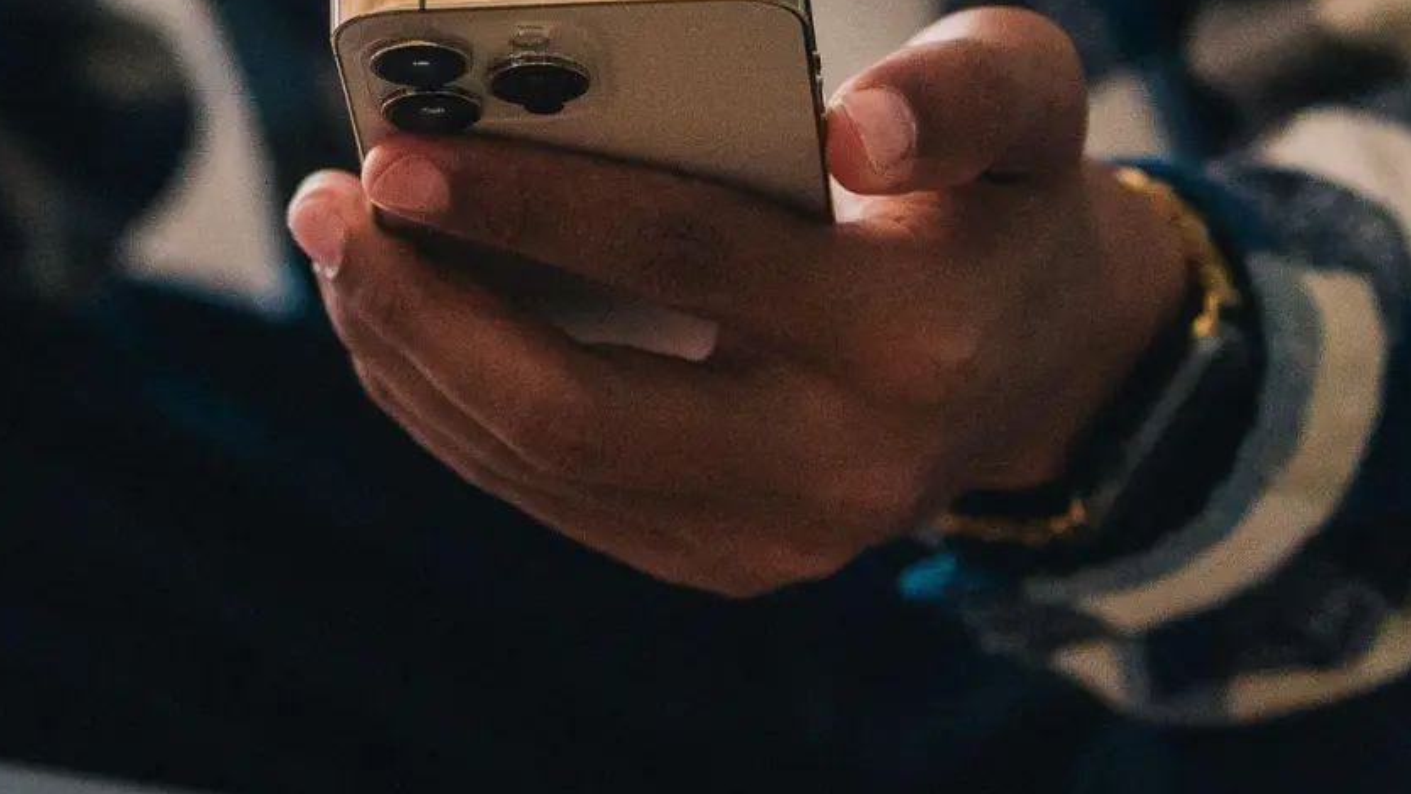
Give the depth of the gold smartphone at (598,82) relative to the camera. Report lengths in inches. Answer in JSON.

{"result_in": 21.6}

